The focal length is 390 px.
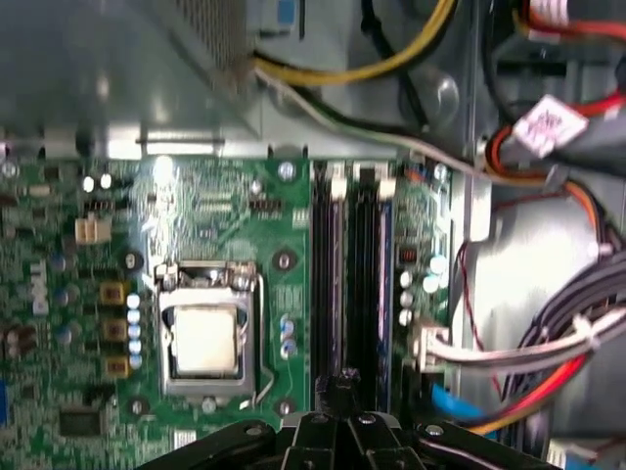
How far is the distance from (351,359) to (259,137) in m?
0.117

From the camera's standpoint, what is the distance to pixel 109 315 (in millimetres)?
191

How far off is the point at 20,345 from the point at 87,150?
10.1 cm

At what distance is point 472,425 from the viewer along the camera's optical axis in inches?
5.91

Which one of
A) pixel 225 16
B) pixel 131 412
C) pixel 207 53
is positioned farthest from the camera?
pixel 131 412

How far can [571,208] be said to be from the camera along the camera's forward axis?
0.665 feet

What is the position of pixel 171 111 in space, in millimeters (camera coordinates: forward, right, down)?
(129, -47, -43)

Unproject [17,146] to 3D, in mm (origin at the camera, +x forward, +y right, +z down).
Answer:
(191, -147, -47)

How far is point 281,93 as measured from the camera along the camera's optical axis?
0.192m

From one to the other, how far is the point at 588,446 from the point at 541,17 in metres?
0.221

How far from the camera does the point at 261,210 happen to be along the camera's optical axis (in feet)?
0.614

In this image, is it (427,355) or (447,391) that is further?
(447,391)

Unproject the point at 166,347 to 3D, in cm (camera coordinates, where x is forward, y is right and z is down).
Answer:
(18.8, -7.1, 5.2)

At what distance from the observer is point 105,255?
0.190 metres

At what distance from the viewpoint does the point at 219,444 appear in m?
0.092

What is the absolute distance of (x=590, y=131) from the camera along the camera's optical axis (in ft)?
0.355

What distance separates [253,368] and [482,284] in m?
0.127

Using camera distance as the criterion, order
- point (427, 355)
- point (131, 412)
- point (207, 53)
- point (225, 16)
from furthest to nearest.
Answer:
1. point (131, 412)
2. point (427, 355)
3. point (225, 16)
4. point (207, 53)

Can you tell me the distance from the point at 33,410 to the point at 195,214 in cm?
13.2

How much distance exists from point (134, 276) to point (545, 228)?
213mm

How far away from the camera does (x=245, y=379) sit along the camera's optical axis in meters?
0.190

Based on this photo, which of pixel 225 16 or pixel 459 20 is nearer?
pixel 225 16

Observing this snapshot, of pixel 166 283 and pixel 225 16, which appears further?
pixel 166 283
